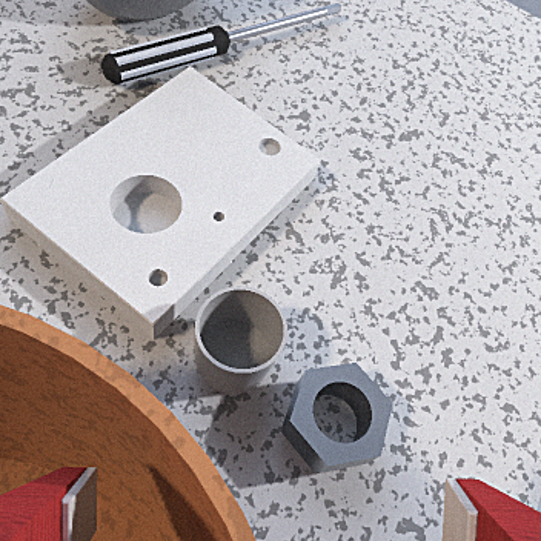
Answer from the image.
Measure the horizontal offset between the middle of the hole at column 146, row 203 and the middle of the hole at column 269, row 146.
0.06m
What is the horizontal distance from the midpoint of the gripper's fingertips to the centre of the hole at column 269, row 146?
0.15m
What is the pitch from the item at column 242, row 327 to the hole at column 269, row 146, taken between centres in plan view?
0.09m
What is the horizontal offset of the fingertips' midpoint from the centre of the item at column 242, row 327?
0.06m
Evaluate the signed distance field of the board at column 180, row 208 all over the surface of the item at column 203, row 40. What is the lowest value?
0.01m
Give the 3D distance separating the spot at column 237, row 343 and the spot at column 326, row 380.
0.04m
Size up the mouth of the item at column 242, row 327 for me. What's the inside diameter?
0.03m
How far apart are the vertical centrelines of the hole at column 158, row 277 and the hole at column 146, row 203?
0.03m
